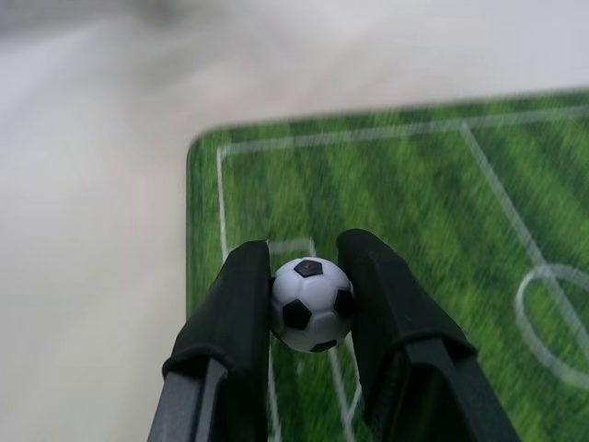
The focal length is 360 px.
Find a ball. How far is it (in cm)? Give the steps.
Position in the image: (311, 306)
Opposite edges: (312, 257), (312, 352)
Apparent size = 352 - 257 = 95 px
Actual size ≈ 2.1 cm
Depth = focal length · actual size / apparent size = 360 · 2.1 / 95 = 8.0 cm
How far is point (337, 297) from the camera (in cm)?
8.0
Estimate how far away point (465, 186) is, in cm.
14.5
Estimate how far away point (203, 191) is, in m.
0.14
